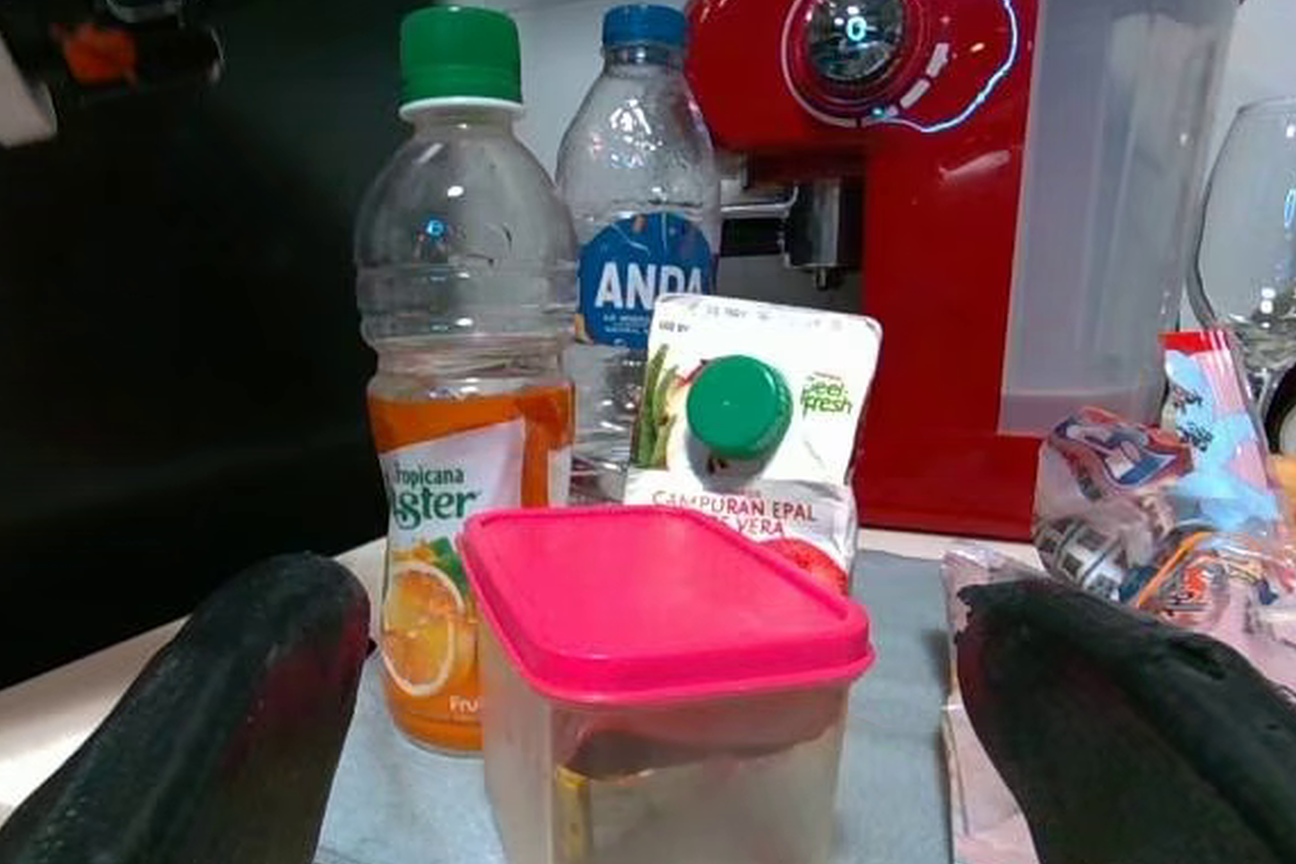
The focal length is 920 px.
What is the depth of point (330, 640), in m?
0.090
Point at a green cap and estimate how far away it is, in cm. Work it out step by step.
Position in the image: (460, 48)
Edge pixels: (401, 57), (519, 54)
Apparent size = √((519 - 401)² + (57 - 54)²) = 118 px
True size ≈ 3.0 cm
Distance = focal length × true size / apparent size = 920 × 3.0 / 118 = 23.4 cm
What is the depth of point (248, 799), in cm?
7.0
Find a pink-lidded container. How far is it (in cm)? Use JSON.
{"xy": [667, 669], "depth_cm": 15.9}
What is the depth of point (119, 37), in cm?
17.6
